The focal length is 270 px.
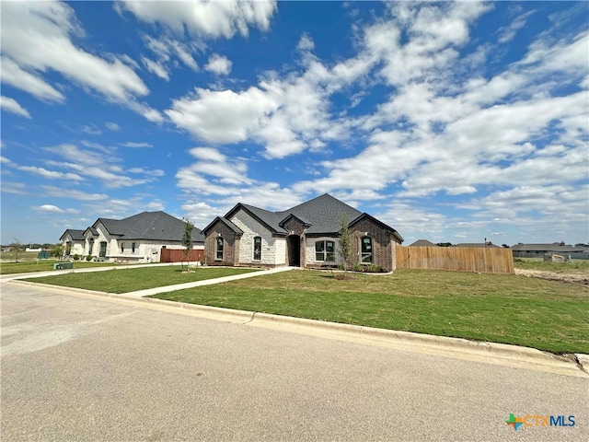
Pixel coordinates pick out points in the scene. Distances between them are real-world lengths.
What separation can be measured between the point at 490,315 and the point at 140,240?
36.0 meters

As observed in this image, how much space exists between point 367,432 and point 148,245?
119 ft

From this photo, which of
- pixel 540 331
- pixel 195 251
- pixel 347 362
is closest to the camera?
pixel 347 362

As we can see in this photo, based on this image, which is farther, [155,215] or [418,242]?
[418,242]

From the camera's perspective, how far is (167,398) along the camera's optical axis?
344cm

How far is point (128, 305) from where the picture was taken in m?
9.21

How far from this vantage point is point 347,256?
652 inches

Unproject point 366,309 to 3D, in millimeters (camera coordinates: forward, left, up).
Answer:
(7848, -2139, -2629)

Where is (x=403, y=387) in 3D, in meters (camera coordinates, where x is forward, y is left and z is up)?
(3.75, -1.54, -2.35)

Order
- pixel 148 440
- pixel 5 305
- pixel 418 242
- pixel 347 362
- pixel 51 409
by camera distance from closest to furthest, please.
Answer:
pixel 148 440 → pixel 51 409 → pixel 347 362 → pixel 5 305 → pixel 418 242

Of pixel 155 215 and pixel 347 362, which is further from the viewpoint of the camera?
pixel 155 215

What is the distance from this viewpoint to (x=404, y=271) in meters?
22.1

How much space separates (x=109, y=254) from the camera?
3494 centimetres

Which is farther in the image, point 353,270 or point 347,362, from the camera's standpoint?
point 353,270

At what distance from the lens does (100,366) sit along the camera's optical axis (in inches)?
173

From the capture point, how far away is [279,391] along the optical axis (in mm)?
3588

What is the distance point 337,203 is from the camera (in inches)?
1125

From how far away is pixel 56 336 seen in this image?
589 cm

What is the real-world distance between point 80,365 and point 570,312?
1215cm

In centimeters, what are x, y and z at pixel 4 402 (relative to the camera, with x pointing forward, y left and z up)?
(340, 373, -233)

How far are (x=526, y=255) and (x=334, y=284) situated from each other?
88.6m

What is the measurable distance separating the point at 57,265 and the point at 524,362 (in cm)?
3001

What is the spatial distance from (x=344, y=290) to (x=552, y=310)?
6672 mm
